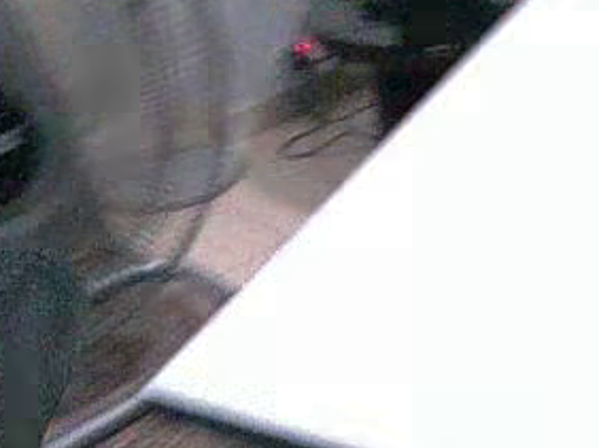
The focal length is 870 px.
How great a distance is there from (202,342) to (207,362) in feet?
0.045

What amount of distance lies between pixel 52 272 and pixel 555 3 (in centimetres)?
77.2

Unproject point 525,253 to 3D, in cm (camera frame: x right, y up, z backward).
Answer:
(11.1, -1.5, -42.3)

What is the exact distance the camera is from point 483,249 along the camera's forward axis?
432 mm

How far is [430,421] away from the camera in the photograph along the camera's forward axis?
0.332 metres

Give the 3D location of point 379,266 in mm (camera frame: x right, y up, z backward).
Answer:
(40, -22, -434)

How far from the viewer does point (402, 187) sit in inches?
19.74

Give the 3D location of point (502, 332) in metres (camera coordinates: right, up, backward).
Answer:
(0.088, -0.047, -0.373)

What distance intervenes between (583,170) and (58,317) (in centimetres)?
43.7

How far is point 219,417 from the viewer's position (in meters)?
0.358

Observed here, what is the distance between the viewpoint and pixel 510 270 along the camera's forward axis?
0.412m

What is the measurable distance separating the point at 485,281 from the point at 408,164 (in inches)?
5.28

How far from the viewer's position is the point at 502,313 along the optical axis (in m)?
0.385

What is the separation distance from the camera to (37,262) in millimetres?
90

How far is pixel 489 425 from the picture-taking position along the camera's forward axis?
32.6 cm

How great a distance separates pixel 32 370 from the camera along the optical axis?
87mm
